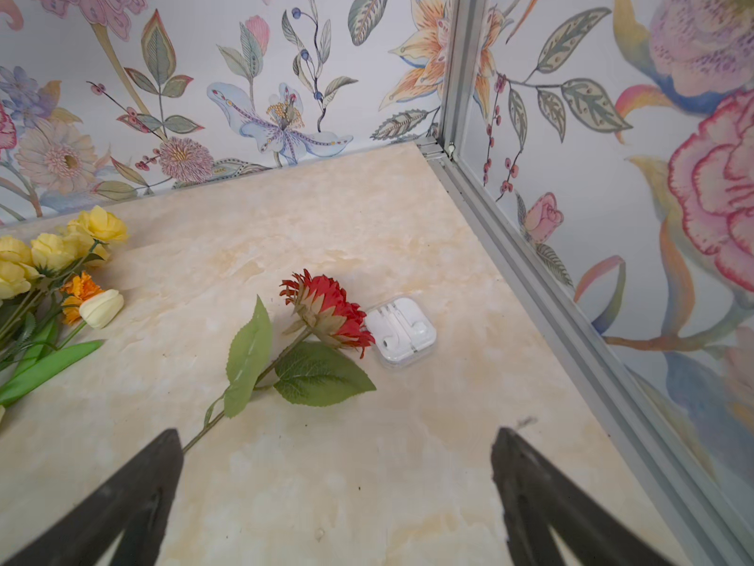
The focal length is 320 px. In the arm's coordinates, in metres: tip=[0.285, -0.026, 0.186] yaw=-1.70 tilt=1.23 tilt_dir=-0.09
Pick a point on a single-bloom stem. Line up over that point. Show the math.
Single-bloom stem: pixel (304, 335)
Where the gripper would land: (369, 535)
Offset right in the picture ≈ -0.050 m
Offset up in the picture ≈ 0.135 m
Picture right, in the arm's axes = (cos(yaw), sin(yaw)) = (cos(-1.70), sin(-1.70)) = (-0.129, -0.992)
Picture up, in the arm's axes = (-sin(yaw), cos(yaw)) = (0.992, -0.129)
Move = offset right · picture right + offset up · picture up = -0.050 · (-0.129, -0.992) + 0.135 · (0.992, -0.129) = (0.140, 0.032) m
Goal = tip + move = (0.285, -0.026) + (0.140, 0.032) = (0.425, 0.006) m
Length of the move = √(0.140² + 0.032²) = 0.144 m
Lined up before the move (within 0.02 m)? 0.144 ≥ 0.02, so no
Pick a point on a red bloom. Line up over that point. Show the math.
Red bloom: pixel (332, 317)
Where the gripper would land: (369, 535)
Offset right in the picture ≈ -0.019 m
Offset up in the picture ≈ 0.134 m
Picture right, in the arm's axes = (cos(yaw), sin(yaw)) = (cos(-1.70), sin(-1.70)) = (-0.129, -0.992)
Picture up, in the arm's axes = (-sin(yaw), cos(yaw)) = (0.992, -0.129)
Move = offset right · picture right + offset up · picture up = -0.019 · (-0.129, -0.992) + 0.134 · (0.992, -0.129) = (0.135, 0.002) m
Goal = tip + move = (0.285, -0.026) + (0.135, 0.002) = (0.420, -0.024) m
Length of the move = √(0.135² + 0.002²) = 0.135 m
Lined up before the move (within 0.02 m)? 0.135 ≥ 0.02, so no
